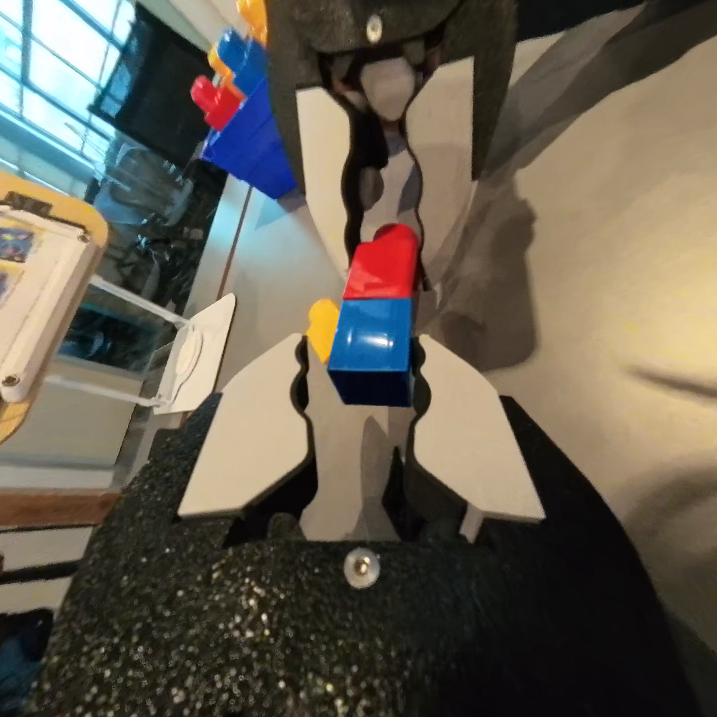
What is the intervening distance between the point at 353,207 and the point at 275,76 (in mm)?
60

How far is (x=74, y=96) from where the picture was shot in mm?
3872

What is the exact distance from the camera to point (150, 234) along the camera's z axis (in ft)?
10.416

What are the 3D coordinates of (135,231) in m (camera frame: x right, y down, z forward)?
(-2.329, -1.323, 3.139)

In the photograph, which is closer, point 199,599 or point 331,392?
point 199,599

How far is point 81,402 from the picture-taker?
2932 millimetres

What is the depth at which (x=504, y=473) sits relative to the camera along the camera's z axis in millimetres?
69

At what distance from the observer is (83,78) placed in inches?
145.68

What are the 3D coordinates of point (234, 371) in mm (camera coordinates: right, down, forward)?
(-145, 16, 352)

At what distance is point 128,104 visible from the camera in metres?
1.097

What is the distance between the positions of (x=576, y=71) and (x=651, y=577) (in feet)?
0.828

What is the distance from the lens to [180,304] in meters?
2.913

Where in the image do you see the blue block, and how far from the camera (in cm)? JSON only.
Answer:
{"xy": [370, 349], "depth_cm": 11.8}

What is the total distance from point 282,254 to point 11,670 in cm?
212.6

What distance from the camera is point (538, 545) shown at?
2.23 inches

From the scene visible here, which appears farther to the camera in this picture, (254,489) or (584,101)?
(584,101)

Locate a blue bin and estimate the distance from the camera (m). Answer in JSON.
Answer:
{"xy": [252, 151], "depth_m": 0.354}

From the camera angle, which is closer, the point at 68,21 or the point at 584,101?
the point at 584,101

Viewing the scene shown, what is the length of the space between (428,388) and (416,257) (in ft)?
0.262
